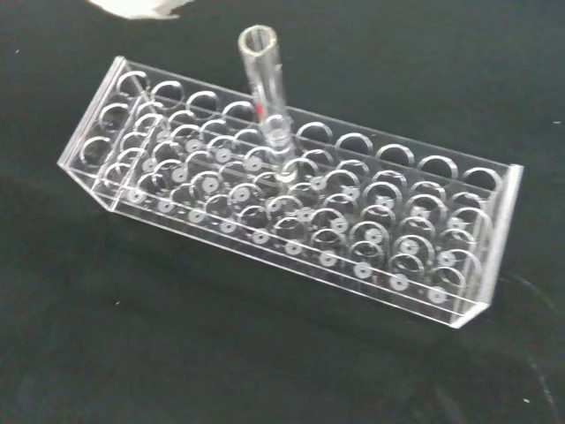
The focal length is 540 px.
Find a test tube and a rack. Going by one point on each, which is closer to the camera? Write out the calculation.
Test tube: pixel (264, 97), depth ≈ 27.0 cm
Rack: pixel (292, 213), depth ≈ 36.7 cm
Comparison: 27.0 < 36.7
Answer: test tube
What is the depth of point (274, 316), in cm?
34.4
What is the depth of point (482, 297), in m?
0.269
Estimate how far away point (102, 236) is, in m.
0.374
